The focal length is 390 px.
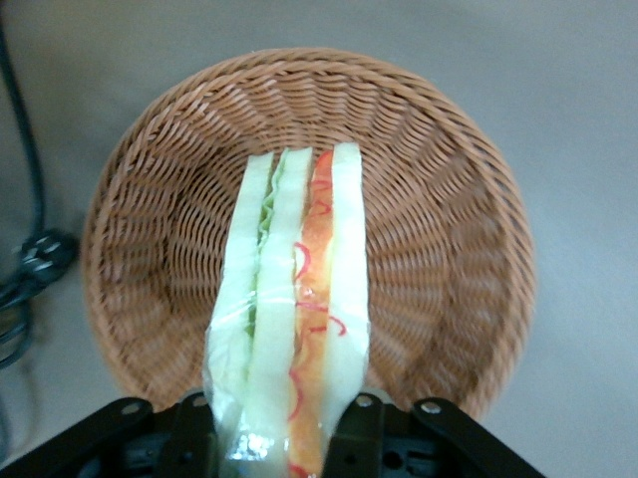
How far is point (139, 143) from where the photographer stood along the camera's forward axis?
0.243m

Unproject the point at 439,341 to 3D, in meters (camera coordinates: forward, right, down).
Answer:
(0.283, 0.086, 0.071)

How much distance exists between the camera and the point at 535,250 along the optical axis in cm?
28.7

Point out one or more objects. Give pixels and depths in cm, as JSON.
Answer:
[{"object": "basket", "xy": [450, 249], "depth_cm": 27.9}, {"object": "sandwich", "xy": [300, 278], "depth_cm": 12.3}]

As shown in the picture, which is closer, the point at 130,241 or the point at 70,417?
the point at 130,241

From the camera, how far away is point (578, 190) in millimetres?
279

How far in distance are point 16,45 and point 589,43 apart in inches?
16.51

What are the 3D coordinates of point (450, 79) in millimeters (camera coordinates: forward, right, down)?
(275, 92, -118)

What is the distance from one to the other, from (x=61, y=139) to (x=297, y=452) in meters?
0.316

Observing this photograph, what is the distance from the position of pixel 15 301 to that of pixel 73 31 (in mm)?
215

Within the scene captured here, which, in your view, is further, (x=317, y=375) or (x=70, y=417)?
(x=70, y=417)

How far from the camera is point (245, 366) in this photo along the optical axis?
0.358 feet

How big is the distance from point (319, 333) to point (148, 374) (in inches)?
8.56

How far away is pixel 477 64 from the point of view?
10.73 inches

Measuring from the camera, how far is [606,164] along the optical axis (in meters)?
0.275

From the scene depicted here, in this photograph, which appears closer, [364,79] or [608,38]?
[364,79]

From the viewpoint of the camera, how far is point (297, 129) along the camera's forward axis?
0.277 meters

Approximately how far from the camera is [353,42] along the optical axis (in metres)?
0.277
